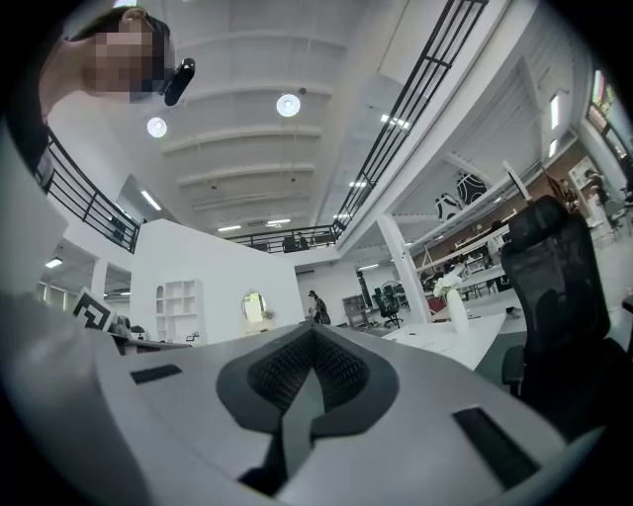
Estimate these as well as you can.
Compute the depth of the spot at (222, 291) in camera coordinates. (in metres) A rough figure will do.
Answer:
2.6 m.
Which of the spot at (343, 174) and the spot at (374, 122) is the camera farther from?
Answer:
The spot at (343, 174).
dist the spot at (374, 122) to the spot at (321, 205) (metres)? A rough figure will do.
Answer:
3.9 m.
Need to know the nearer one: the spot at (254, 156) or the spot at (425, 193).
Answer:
The spot at (425, 193).
